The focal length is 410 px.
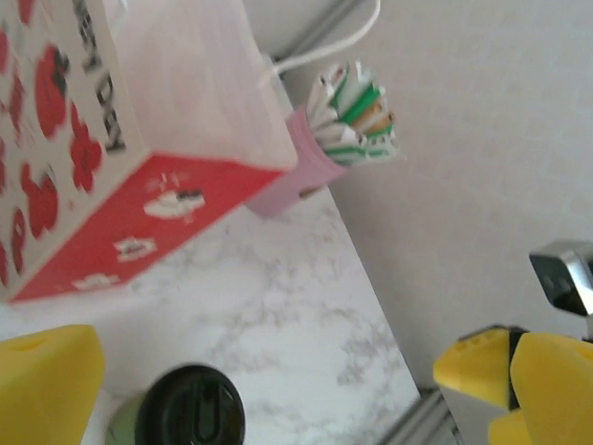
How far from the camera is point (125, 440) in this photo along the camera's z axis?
1.011 ft

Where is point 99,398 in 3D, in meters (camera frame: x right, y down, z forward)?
(-0.179, 0.160, 0.372)

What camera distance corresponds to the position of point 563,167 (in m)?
0.588

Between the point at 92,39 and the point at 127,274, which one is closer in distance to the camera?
the point at 92,39

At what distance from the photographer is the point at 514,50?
611 mm

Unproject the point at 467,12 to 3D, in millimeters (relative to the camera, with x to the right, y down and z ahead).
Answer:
(275, -338, 648)

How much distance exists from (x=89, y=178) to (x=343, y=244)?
54.0 cm

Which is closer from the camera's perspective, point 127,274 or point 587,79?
point 127,274

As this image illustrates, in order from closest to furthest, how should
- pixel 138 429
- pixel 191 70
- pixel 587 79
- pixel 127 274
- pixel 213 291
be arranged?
pixel 138 429, pixel 191 70, pixel 127 274, pixel 213 291, pixel 587 79

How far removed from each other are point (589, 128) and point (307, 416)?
1.810 ft

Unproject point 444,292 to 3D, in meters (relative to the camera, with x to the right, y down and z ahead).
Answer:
(0.265, 0.125, 0.726)

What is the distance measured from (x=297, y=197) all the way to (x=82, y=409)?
0.500 meters

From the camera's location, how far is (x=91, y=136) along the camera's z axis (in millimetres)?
226

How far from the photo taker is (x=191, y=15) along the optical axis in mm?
337

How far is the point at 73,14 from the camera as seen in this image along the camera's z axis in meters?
0.232

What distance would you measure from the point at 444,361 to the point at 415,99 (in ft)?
1.763

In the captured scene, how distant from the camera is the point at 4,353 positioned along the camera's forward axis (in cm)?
7.6

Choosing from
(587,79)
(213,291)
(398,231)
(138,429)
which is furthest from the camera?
(398,231)

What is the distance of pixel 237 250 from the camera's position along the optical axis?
0.556 metres

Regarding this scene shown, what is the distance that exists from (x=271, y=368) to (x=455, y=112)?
1.639 ft

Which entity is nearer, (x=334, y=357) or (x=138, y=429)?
(x=138, y=429)

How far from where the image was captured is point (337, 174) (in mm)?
540

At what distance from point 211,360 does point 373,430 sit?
11.26 inches
